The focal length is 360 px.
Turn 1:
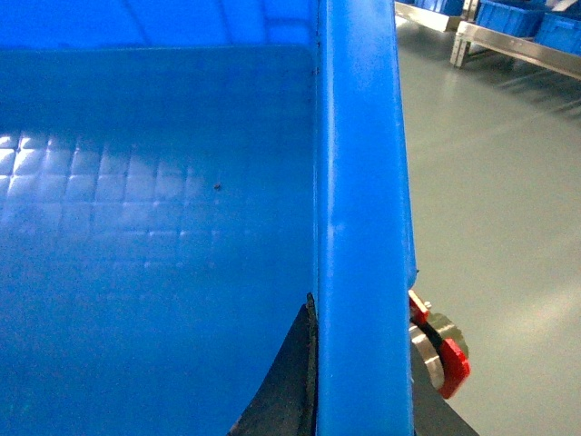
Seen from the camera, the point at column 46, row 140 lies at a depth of twenty-six centimetres.
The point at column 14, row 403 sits twenty-one centimetres from the camera.
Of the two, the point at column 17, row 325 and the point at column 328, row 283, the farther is the point at column 17, row 325.
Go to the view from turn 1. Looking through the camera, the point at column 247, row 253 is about twenty-three centimetres away.
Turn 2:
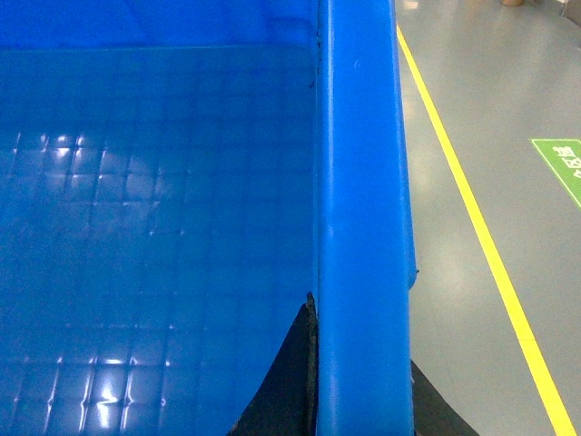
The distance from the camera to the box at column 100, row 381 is twenty-one centimetres.
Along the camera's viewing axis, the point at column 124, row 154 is twenty-five centimetres out.
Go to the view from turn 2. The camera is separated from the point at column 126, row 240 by twenty-four centimetres.
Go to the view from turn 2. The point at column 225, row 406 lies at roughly twenty-one centimetres from the camera.
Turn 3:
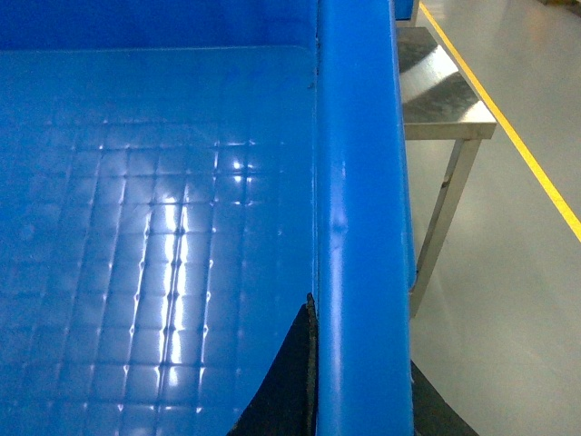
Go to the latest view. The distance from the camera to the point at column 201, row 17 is twenty-six centimetres.
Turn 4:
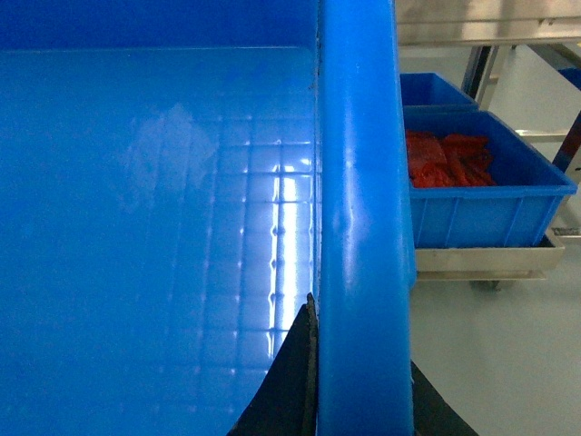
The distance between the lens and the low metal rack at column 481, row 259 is ninety centimetres.
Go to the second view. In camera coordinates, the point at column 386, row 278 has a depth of seven centimetres.
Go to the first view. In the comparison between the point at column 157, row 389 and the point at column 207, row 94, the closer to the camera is the point at column 157, row 389.
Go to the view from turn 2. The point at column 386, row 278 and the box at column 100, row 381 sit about twenty-one centimetres from each other.
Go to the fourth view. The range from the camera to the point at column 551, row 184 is eighty-seven centimetres.
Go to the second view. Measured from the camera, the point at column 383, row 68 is eight centimetres away.
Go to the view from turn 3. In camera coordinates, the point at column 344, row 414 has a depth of six centimetres.
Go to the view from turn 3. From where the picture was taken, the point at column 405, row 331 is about six centimetres away.
